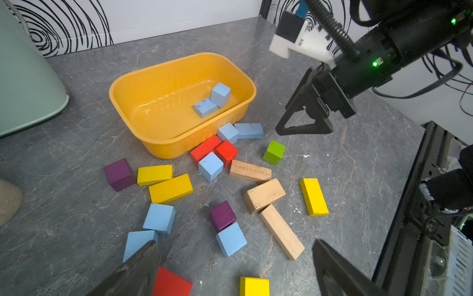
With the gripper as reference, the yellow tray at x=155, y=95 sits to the left.
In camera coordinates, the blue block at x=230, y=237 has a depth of 8.6 inches.
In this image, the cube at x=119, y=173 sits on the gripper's left.
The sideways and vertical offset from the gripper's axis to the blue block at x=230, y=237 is 0.2 inches left and 4.3 inches down.
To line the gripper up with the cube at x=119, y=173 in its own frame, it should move 6.5 inches left and 1.9 inches down.
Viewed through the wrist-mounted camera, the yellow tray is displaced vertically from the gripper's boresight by 1.1 inches up.
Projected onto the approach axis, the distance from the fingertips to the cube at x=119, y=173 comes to 5.3 inches.
